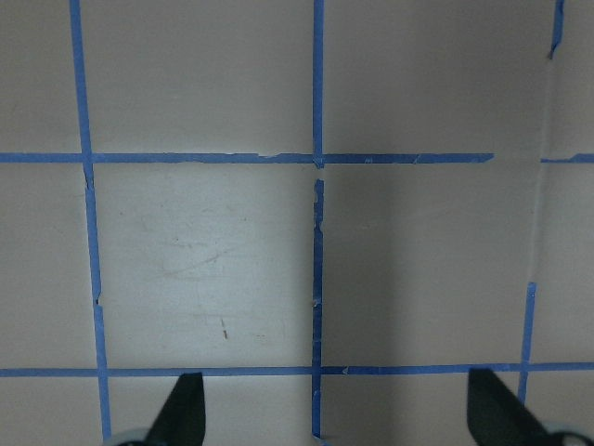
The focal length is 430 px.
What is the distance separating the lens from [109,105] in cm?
43.8

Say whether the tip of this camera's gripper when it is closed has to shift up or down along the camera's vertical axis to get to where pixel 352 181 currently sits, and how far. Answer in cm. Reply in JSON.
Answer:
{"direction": "up", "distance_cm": 10.3}

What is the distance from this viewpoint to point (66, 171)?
0.448 metres

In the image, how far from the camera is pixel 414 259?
1.550 feet

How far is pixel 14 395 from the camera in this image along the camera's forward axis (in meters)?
0.487

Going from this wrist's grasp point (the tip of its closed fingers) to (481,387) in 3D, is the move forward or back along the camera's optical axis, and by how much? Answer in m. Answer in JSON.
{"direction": "back", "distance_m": 0.026}

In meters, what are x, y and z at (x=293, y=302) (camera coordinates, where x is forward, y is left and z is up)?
(0.477, 0.007, -0.086)

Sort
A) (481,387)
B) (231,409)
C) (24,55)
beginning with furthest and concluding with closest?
(231,409) > (24,55) > (481,387)

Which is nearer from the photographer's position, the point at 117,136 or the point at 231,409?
the point at 117,136

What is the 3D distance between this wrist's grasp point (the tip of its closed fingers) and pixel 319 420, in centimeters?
38.2

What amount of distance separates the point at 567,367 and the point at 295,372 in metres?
0.316

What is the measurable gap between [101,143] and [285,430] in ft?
1.244

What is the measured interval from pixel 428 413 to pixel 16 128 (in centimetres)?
54.8

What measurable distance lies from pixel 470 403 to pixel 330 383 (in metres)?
0.373

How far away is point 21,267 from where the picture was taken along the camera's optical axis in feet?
1.519

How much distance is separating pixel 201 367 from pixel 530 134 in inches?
17.27

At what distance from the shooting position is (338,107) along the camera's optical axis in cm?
44.4

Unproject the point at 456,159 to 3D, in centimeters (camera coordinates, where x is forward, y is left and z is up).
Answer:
(45.6, -16.6, 6.9)

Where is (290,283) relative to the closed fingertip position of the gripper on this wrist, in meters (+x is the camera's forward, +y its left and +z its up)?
(0.314, 0.022, -0.008)

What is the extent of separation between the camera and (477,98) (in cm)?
44.6

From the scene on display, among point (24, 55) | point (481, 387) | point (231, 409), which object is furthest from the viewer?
point (231, 409)

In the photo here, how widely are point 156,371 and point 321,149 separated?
12.16 inches

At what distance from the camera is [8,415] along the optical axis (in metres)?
0.491

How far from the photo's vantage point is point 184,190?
1.489 ft

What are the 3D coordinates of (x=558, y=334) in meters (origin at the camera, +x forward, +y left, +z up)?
(0.492, -0.296, -0.125)

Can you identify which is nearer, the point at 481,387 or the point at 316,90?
the point at 481,387

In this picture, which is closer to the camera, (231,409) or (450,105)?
(450,105)
